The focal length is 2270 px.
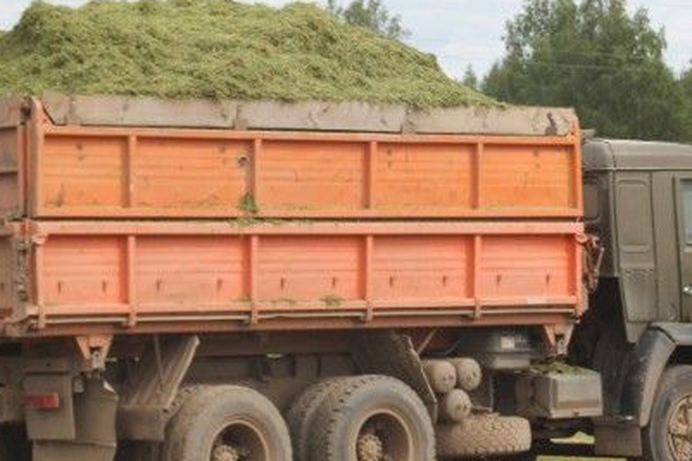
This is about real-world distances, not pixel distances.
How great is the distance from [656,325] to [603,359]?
20.0 inches

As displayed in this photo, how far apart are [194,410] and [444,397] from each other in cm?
243

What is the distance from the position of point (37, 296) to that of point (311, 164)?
239 centimetres

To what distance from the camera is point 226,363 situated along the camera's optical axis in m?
15.7

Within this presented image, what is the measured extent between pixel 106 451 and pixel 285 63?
3.17m

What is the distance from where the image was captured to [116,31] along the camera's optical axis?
15.5 meters

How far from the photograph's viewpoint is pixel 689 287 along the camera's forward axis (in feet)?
59.6

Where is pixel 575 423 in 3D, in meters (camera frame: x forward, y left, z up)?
(17.73, -1.79, -1.50)

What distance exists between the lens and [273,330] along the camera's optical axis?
1555cm

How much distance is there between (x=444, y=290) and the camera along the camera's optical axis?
53.3ft

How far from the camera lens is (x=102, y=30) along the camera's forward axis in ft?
50.9

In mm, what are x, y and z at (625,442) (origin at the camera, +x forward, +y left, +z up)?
(17537, -2150, -1632)

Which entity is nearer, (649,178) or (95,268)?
(95,268)

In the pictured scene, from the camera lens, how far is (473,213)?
1641 cm

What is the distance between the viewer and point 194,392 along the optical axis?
1502 centimetres

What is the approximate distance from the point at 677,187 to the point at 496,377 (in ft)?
7.58

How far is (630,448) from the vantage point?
690 inches

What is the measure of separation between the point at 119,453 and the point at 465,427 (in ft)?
9.25

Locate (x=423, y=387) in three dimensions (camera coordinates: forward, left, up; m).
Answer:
(16.48, -0.56, -1.14)

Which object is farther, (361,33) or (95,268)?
(361,33)
